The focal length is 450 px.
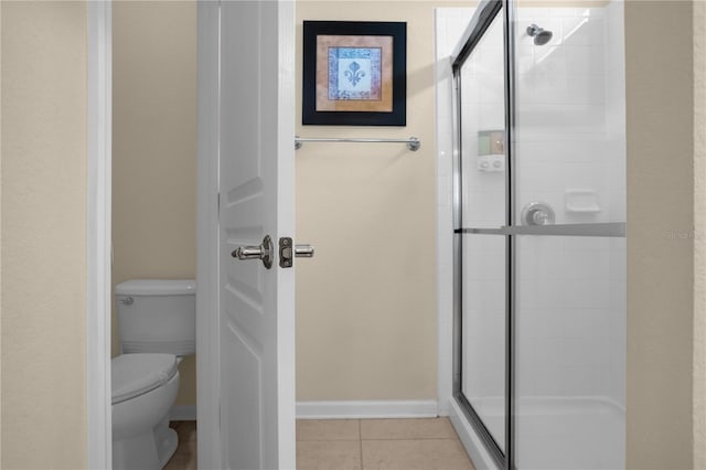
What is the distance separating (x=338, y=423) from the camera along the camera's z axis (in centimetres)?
211

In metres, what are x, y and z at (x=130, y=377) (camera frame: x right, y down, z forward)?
(-0.76, 0.49, 1.55)

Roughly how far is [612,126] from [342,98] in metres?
1.26

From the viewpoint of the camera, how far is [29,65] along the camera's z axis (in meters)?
0.71

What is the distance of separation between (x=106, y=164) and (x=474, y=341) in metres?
1.58

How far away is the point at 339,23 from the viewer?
6.97ft

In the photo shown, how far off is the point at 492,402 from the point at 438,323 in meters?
0.51

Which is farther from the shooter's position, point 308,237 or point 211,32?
point 308,237

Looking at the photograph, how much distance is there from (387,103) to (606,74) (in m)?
1.09

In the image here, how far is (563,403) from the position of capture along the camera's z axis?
136 cm

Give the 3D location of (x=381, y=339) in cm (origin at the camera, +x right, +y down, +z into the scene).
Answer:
(13, 50, 216)

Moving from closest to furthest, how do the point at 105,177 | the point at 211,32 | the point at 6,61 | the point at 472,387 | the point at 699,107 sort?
the point at 699,107
the point at 6,61
the point at 105,177
the point at 211,32
the point at 472,387

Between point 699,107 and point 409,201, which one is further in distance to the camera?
point 409,201

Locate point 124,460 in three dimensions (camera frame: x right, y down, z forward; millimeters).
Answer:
(-775, 764, 1528)

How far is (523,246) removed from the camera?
4.76ft

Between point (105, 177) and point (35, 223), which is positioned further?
point (105, 177)

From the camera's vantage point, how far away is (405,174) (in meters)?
2.15

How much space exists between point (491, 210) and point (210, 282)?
3.51 feet

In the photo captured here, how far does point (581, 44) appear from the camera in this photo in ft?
4.15

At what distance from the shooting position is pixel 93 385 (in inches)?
33.6

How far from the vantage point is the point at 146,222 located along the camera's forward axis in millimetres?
2115

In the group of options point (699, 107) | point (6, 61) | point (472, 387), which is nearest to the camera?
point (699, 107)

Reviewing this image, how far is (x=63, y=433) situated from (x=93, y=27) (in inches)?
29.2
